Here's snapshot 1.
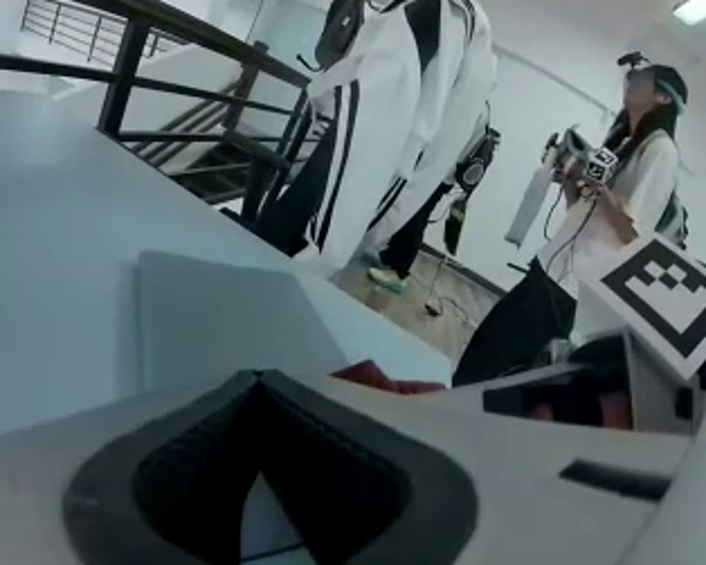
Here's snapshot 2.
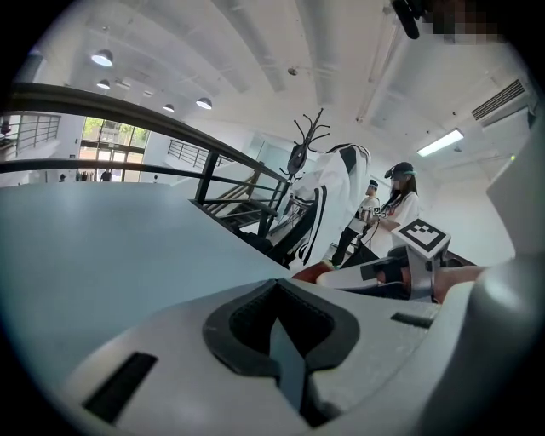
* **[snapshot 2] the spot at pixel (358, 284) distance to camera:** 120 millimetres.
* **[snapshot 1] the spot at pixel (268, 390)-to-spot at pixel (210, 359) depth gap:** 103 millimetres.
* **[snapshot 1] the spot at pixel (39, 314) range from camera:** 150 millimetres.
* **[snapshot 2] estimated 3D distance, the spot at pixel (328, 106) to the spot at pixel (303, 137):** 3165 millimetres.
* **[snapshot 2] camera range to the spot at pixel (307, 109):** 3012 millimetres.
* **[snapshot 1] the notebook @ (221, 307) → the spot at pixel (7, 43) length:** 7148 millimetres.
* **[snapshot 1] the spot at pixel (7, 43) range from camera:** 2792 millimetres.
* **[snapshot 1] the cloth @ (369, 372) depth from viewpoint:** 171 millimetres.
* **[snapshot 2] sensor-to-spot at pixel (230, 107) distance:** 3644 millimetres.
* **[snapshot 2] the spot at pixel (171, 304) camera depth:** 112 millimetres.
